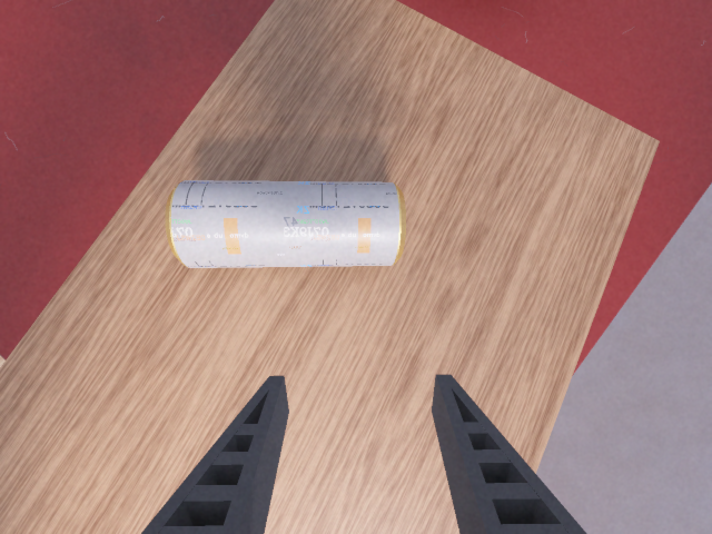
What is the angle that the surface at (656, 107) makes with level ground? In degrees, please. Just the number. 0
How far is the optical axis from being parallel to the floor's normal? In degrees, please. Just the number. 12
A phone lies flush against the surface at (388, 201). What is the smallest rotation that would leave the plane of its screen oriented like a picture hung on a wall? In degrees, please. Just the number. 78
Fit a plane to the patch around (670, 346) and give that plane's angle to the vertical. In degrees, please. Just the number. 0
